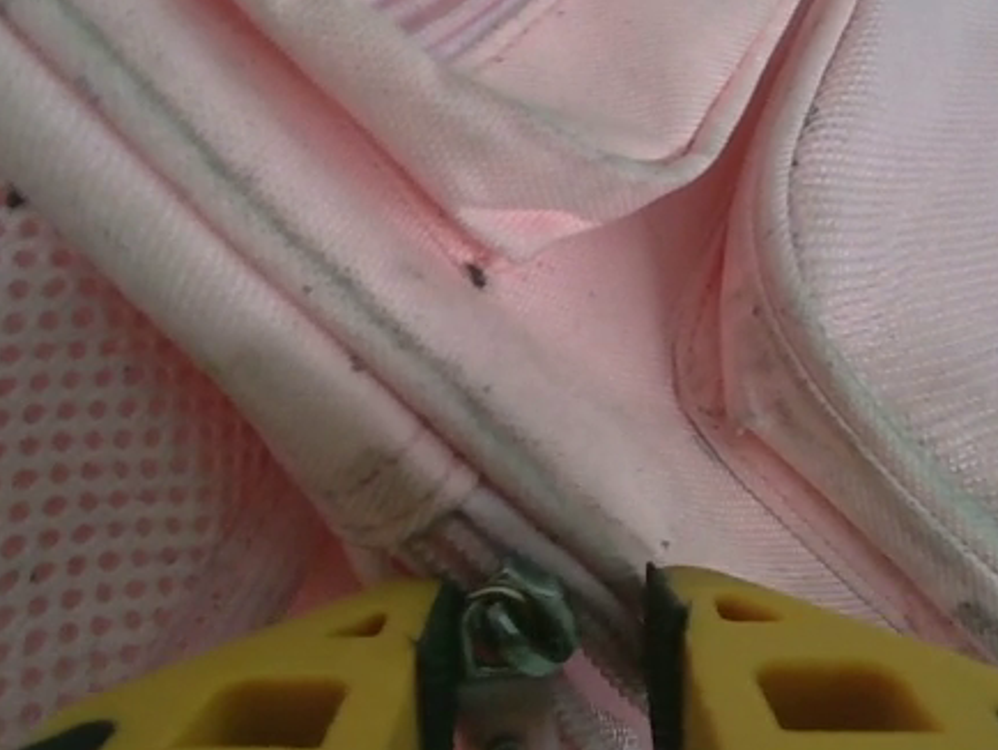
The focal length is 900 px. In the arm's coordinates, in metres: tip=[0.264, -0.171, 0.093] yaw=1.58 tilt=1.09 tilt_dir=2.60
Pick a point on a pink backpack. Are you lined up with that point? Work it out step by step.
Pink backpack: at (615, 178)
Where the gripper would land if it went straight down: (555, 621)
Error right in the image ~ -0.005 m (as if seen from straight overhead; perspective puts the point's pixel right of the landing spot)
Error up in the image ~ 0.045 m
Image right, in the arm's axes = (cos(yaw), sin(yaw)) = (cos(1.58), sin(1.58)) = (-0.009, 1.000)
Image up, in the arm's axes = (-sin(yaw), cos(yaw)) = (-1.000, -0.009)
Move = error right * image right + error up * image up = -0.005 * (-0.009, 1.000) + 0.045 * (-1.000, -0.009) = (-0.045, -0.005) m
Target = tip + move = (0.264, -0.171) + (-0.045, -0.005) = (0.219, -0.176) m
Distance to move = sqrt((-0.045)**2 + (-0.005)**2) = 0.045 m
Lined up (within 0.02 m)? 0.045 >= 0.02, so no
